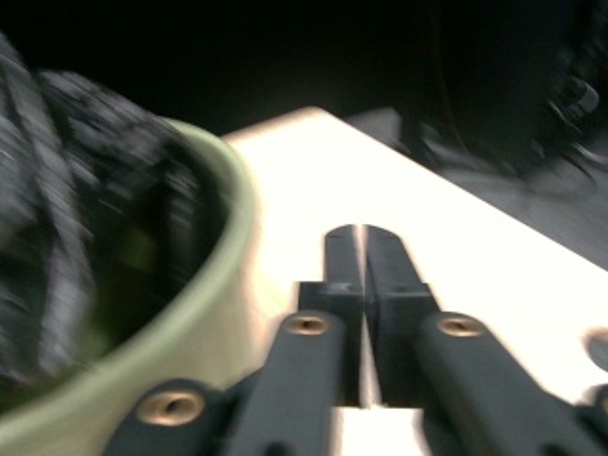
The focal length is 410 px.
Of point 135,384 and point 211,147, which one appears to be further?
point 211,147

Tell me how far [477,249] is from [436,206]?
84mm

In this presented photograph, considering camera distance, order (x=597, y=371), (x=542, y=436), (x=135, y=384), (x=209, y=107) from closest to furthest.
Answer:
(x=542, y=436) → (x=135, y=384) → (x=597, y=371) → (x=209, y=107)

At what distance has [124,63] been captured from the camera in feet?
3.538

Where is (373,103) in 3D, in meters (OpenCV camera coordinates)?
(0.277, -0.496, 1.637)

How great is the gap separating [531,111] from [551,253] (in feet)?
4.144

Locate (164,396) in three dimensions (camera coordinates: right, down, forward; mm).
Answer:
(-19, 23, 58)

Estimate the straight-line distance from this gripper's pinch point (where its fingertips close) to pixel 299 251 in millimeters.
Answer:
344

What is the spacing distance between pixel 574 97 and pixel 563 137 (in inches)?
6.88

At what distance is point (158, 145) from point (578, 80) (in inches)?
77.28

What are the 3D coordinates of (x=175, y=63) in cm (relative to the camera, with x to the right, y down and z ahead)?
(-35.4, -45.4, 114.7)

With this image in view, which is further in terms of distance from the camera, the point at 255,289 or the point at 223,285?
the point at 255,289

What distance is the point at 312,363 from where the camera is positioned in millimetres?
61

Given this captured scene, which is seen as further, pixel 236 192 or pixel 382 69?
pixel 382 69

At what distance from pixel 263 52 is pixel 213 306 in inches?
49.32

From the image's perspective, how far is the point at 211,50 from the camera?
1183 mm

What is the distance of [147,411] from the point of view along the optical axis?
2.16 inches

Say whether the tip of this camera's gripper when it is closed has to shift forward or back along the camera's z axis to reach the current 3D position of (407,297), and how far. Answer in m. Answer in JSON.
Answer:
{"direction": "back", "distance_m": 0.036}

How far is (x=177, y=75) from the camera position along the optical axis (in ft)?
3.817

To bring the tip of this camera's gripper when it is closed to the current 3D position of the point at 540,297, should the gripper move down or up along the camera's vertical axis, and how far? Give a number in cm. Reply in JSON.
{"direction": "down", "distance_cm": 5.7}

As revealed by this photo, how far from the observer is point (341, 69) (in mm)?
1467

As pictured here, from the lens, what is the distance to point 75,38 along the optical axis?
0.996 metres

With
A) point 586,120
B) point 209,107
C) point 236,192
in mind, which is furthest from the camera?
point 586,120

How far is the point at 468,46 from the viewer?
1.454m

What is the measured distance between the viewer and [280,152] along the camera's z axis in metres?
0.621

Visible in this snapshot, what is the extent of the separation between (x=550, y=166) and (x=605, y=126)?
376 millimetres

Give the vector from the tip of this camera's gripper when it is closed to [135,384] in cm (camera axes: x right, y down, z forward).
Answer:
(-6.6, 4.1, 2.0)
